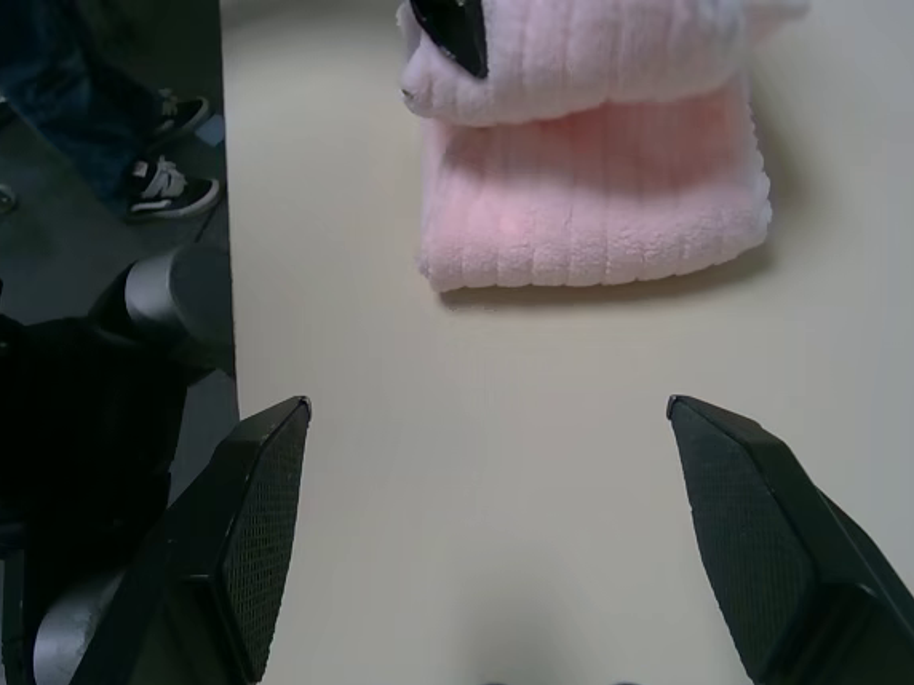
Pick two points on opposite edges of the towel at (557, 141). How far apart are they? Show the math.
Actual size ≈ 13.0 cm
Endpoints: (426, 147), (755, 133)
Apparent size = √((755 − 426)² + (147 − 133)²) = 329 px
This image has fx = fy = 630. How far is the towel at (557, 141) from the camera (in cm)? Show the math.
Distance = focal length × actual size / apparent size = 630 × 13.0 / 329 = 24.9 cm
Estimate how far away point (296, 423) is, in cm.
12.3
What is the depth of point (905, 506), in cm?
18.6
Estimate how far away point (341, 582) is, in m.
0.220
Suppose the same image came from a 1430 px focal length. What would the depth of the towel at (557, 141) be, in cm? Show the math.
Distance = focal length × actual size / apparent size = 1430 × 13.0 / 329 = 56.5 cm
